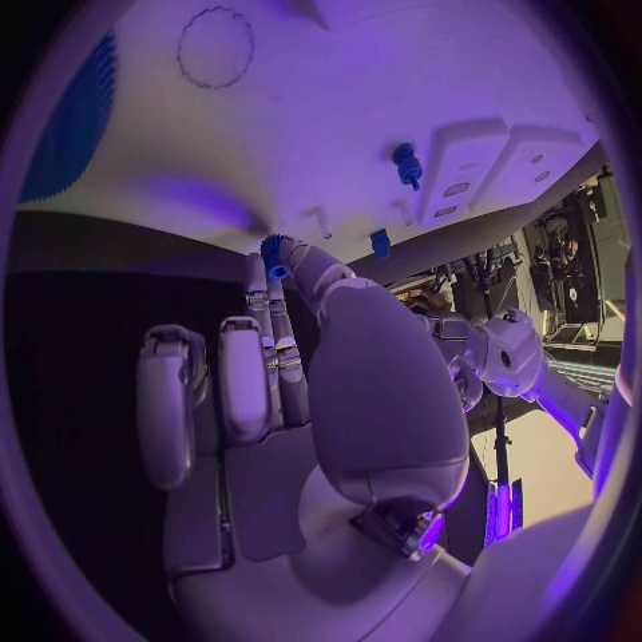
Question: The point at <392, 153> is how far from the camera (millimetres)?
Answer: roughly 82 mm

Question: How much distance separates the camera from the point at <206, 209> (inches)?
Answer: roughly 3 in

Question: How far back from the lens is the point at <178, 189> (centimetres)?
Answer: roughly 6 cm

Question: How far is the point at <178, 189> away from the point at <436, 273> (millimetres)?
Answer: roughly 1692 mm

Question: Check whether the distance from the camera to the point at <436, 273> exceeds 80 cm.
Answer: yes

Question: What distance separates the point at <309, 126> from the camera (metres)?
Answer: roughly 0.06 m

